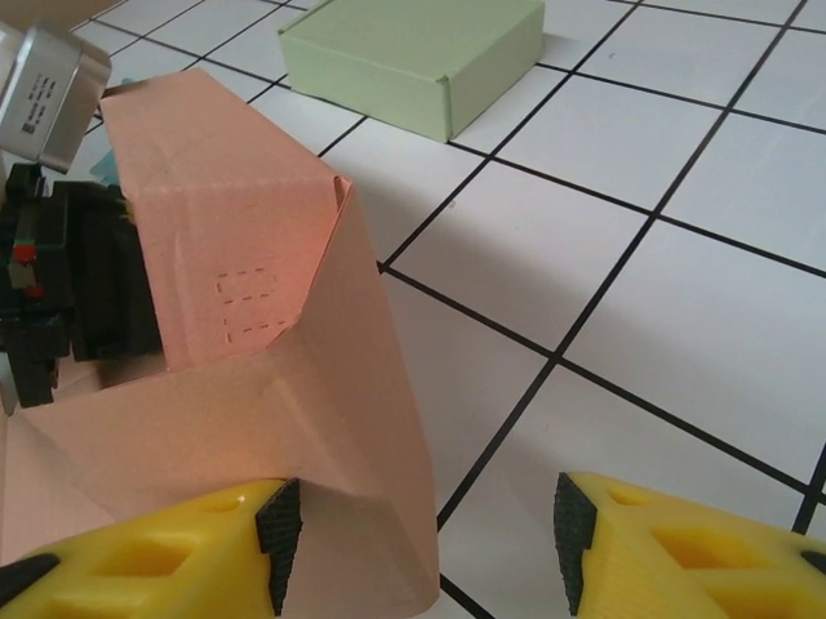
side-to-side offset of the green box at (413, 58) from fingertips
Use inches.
left 0.1
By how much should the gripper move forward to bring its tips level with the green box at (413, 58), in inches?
10.9
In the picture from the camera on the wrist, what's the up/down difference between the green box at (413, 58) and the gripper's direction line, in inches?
up 2.9
